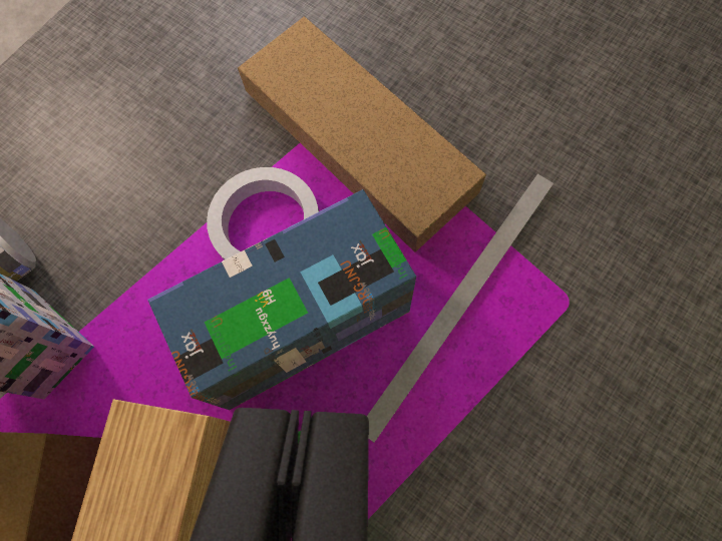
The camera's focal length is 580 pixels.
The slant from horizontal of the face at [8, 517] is 0 degrees.
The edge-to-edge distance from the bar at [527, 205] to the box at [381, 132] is 3.5 centimetres.
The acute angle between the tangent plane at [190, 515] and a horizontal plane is 89 degrees.
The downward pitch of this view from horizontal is 72 degrees.
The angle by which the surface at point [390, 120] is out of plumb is 90 degrees.
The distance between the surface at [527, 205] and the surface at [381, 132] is 15.3 centimetres.
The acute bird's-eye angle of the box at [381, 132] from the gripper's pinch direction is 44 degrees.
